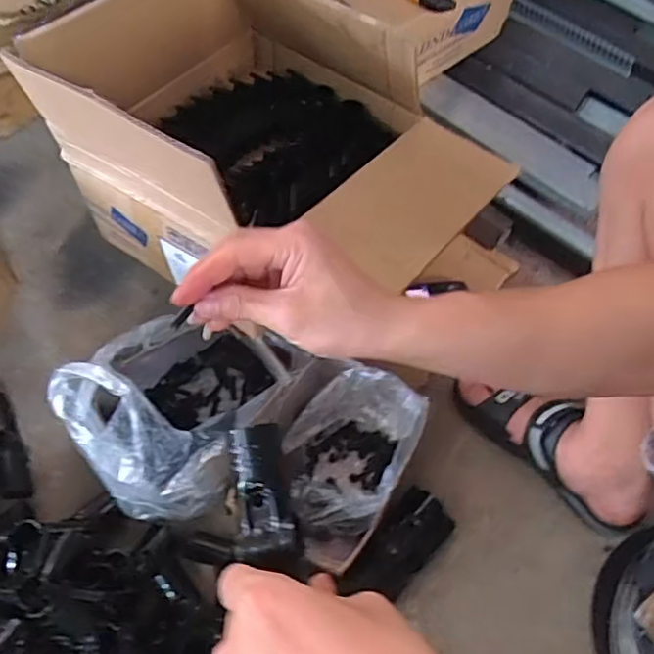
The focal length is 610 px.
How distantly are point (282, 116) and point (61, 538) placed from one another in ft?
1.816

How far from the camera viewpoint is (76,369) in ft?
2.120

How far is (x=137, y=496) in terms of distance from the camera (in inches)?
24.85

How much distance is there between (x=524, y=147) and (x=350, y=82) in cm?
28.6

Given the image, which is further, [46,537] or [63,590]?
[46,537]

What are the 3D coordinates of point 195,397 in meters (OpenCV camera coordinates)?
(-0.165, 0.089, 0.767)

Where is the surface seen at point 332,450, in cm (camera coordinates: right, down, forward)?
(0.7, 15.0, 74.0)

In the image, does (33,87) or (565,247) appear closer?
(33,87)

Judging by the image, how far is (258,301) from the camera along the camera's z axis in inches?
14.99

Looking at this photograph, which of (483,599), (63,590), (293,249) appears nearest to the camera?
(293,249)

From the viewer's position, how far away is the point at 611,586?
70.9 cm

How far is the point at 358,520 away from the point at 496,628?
192 millimetres

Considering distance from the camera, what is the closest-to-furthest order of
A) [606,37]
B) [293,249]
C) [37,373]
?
[293,249] → [37,373] → [606,37]

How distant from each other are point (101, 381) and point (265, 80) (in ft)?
1.517

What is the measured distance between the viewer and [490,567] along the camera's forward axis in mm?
688

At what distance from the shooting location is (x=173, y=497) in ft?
2.060

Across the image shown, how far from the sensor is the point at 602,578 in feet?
2.345

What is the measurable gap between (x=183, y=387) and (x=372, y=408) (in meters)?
0.240

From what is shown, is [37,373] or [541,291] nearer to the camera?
[541,291]

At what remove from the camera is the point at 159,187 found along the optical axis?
618mm

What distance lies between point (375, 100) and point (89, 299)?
0.466m

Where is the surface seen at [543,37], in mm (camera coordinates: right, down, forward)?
(361, -481, 1018)

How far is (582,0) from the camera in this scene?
105.8 cm
